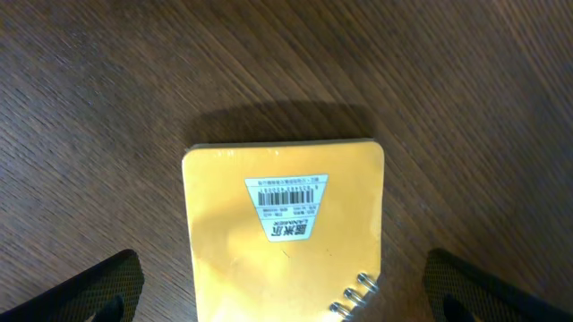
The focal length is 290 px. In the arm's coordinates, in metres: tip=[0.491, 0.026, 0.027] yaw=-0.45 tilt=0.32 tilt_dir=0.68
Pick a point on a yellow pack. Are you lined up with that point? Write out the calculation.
Yellow pack: at (283, 199)
Going straight down, the gripper lands at: (276, 235)
Offset right in the image ≈ 0.003 m
Offset up in the image ≈ 0.015 m
Image right, in the arm's axes = (cos(yaw), sin(yaw)) = (cos(-0.45), sin(-0.45)) = (0.900, -0.435)
Image up, in the arm's axes = (-sin(yaw), cos(yaw)) = (0.435, 0.900)
Move = offset right × image right + offset up × image up = 0.003 × (0.900, -0.435) + 0.015 × (0.435, 0.900) = (0.009, 0.012) m
Goal = tip + move = (0.491, 0.026) + (0.009, 0.012) = (0.500, 0.038) m
Length of the move = √(0.009² + 0.012²) = 0.015 m
Lined up (within 0.02 m)? 0.015 < 0.02, so yes
